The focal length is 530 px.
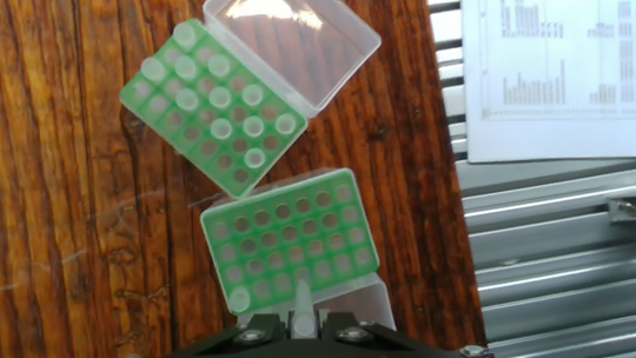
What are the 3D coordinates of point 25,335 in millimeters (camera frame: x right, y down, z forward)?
(-289, 154, 527)

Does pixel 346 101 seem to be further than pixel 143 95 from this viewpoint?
Yes

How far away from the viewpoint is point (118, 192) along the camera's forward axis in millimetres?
536

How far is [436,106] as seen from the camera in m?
0.563

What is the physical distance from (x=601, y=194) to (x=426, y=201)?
0.633 ft

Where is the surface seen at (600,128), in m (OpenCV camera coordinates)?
(0.305, -0.054, 0.580)

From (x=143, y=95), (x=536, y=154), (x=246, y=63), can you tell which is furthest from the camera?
(x=536, y=154)

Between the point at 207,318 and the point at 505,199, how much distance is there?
33.7cm

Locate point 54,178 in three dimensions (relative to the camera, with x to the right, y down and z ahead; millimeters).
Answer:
(-262, -1, 530)

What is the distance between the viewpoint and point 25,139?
52.8 cm

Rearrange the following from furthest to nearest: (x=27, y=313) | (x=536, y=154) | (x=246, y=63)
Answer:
1. (x=536, y=154)
2. (x=27, y=313)
3. (x=246, y=63)

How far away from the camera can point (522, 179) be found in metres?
0.575

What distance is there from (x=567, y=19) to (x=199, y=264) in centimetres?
46.8

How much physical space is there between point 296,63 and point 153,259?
0.247 m

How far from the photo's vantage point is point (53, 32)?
529 mm

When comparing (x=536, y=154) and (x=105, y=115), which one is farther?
(x=536, y=154)

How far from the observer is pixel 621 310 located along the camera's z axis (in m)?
0.587

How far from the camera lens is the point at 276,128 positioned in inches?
16.19

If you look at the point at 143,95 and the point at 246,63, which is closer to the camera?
the point at 143,95

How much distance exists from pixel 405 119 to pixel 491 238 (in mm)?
157

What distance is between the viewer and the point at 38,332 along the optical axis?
52.8 cm

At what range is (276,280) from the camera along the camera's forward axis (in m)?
0.415

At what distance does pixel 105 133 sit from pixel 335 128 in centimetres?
23.2
